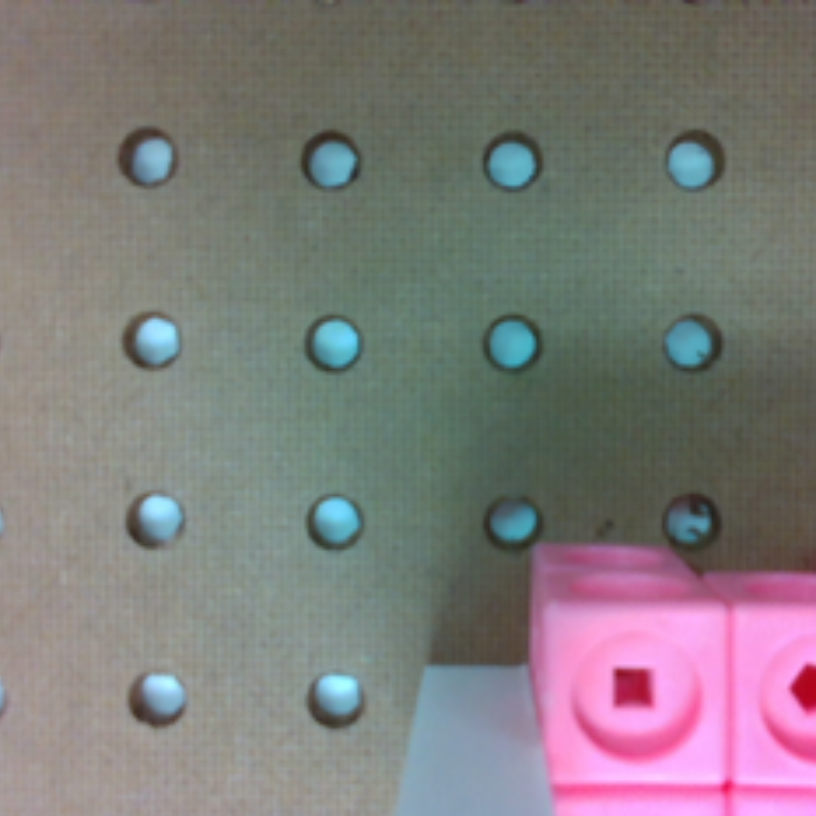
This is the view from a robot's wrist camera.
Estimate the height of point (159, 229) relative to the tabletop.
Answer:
0 mm.
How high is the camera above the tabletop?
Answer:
152 mm.
